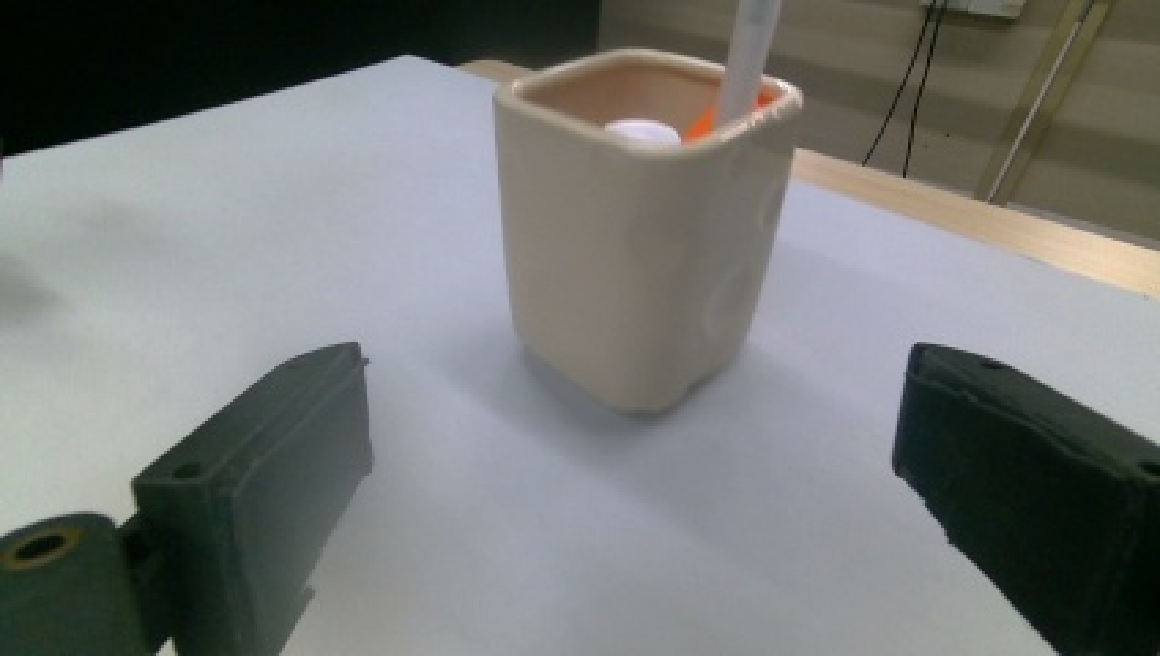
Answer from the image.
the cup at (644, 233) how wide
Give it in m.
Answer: about 0.094 metres
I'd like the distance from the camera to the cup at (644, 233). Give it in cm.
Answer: about 16.8 centimetres
